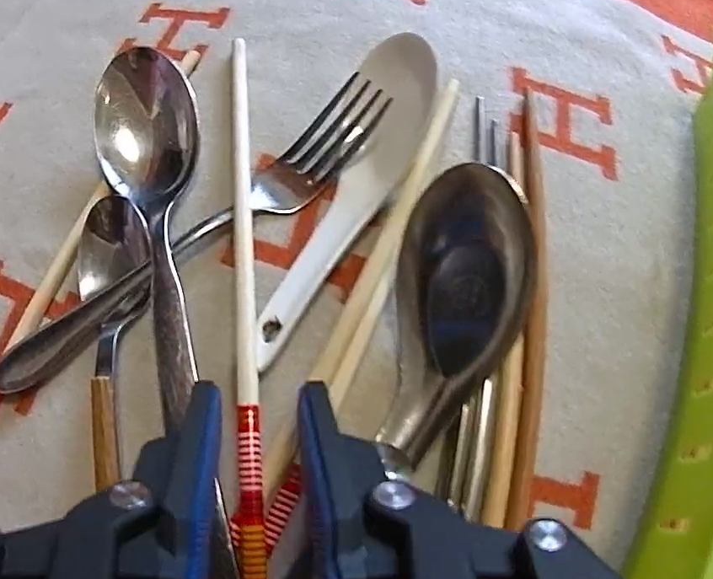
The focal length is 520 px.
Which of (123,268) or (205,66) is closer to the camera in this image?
(123,268)

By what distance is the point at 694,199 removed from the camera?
17.6 centimetres

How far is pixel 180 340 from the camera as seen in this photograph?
144mm

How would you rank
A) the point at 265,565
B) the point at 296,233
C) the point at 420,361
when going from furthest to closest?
the point at 296,233 → the point at 420,361 → the point at 265,565

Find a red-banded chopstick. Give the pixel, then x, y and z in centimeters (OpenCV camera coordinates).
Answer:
(246,272), at (-3.3, -0.5, 15.1)

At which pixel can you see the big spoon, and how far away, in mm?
(143, 128), 160 mm

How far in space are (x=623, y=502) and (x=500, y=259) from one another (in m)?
0.09

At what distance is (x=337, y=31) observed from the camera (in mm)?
203

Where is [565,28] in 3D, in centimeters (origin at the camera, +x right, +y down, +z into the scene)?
(10.6, -12.1, 21.1)

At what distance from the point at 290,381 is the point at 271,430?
0.01 metres

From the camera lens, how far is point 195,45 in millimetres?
200

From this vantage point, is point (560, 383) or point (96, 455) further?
point (560, 383)

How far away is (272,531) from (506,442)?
0.07 meters

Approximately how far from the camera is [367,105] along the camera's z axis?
0.17 m

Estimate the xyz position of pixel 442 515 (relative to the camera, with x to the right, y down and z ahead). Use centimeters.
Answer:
(1.6, 3.8, 8.0)

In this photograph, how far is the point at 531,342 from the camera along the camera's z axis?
149 millimetres

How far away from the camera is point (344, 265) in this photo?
0.528ft

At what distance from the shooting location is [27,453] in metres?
0.13

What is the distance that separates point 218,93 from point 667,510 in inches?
8.40
